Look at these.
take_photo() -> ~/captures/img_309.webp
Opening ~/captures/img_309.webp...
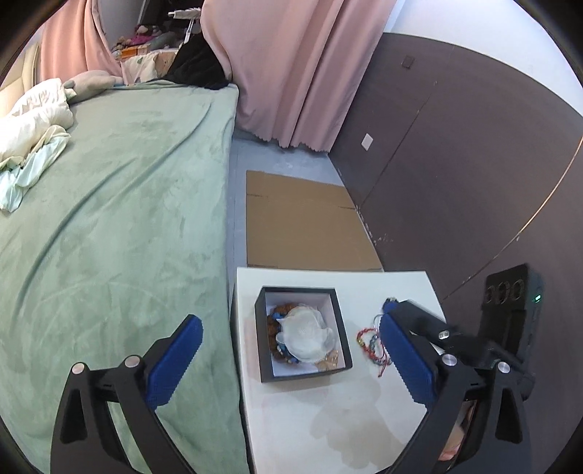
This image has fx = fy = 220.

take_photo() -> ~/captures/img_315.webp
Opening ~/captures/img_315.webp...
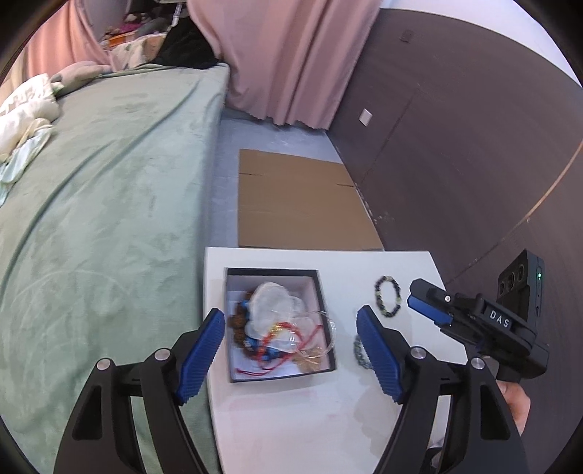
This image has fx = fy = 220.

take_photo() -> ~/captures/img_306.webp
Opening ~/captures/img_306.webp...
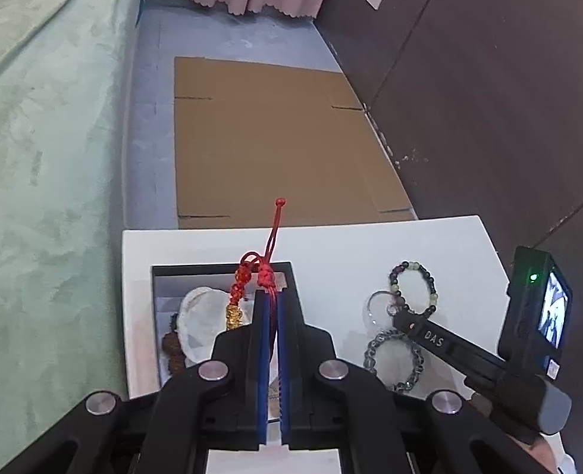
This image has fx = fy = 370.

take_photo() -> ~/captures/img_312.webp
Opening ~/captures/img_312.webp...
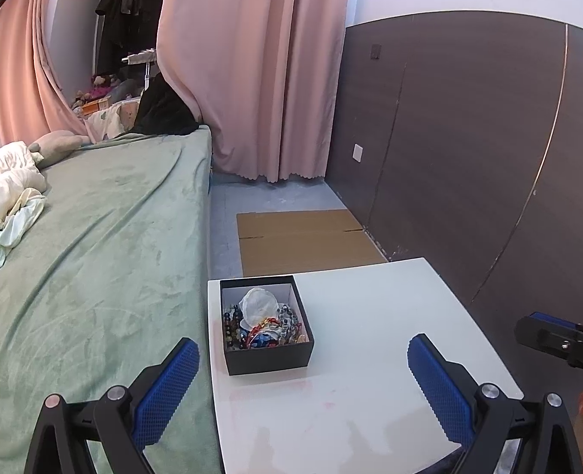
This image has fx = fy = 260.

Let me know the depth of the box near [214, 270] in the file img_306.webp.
260 millimetres
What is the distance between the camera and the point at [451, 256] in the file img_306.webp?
417 millimetres
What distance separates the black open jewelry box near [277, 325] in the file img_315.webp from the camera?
234 millimetres
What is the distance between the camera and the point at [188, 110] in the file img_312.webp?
1294 millimetres
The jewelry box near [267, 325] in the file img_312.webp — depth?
330 millimetres
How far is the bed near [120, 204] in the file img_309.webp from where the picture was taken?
349 millimetres
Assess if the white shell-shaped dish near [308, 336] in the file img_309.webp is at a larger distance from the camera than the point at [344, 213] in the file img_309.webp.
no
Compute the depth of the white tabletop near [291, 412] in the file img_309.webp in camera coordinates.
238 millimetres
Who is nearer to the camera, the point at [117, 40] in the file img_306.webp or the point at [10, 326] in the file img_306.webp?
the point at [10, 326] in the file img_306.webp
